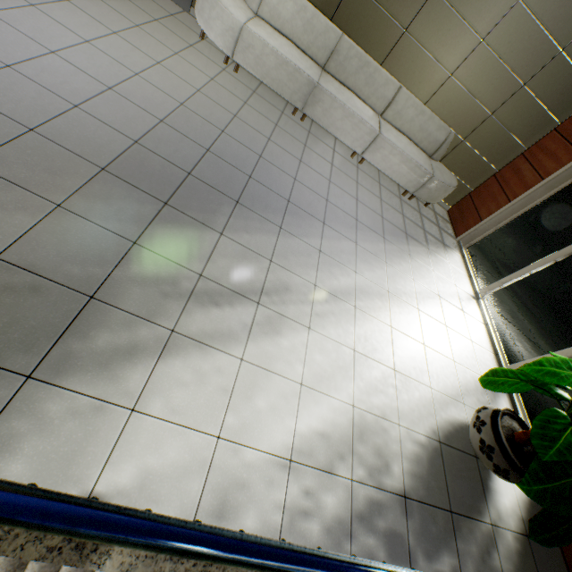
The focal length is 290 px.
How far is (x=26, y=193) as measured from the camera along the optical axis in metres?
1.82

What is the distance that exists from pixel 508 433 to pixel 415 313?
1409mm

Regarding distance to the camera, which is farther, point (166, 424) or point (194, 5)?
point (194, 5)

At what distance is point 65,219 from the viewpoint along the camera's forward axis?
1862mm

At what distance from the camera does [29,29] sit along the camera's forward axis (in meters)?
2.55

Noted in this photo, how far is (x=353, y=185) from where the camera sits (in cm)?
442

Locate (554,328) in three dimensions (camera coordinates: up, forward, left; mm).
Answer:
(-545, 3672, -3448)

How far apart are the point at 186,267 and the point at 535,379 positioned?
311cm

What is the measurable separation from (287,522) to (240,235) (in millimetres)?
2101

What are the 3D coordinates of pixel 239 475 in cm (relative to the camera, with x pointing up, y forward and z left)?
(-108, 163, 26)

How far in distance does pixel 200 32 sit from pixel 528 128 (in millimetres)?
5598

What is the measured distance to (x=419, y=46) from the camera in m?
4.35

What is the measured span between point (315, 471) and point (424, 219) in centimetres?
482

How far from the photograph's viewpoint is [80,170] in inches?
82.8

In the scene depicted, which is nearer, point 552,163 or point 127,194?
point 127,194

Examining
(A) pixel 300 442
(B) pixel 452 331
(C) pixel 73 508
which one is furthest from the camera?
(B) pixel 452 331

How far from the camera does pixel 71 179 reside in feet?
6.64

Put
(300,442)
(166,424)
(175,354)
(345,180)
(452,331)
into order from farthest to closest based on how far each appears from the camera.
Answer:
(345,180)
(452,331)
(300,442)
(175,354)
(166,424)

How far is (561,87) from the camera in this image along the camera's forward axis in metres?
4.41

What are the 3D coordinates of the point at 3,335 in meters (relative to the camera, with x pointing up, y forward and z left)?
(-0.24, 1.41, 1.40)

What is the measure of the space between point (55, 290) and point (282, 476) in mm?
1728

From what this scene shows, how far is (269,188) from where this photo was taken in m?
3.22

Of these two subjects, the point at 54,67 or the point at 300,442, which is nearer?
the point at 300,442
